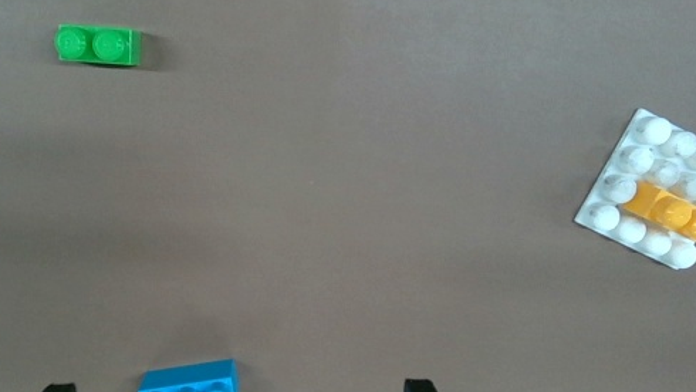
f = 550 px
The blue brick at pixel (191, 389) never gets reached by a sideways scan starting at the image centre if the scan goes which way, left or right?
right
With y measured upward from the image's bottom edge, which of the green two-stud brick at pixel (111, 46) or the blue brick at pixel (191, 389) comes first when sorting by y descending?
the green two-stud brick
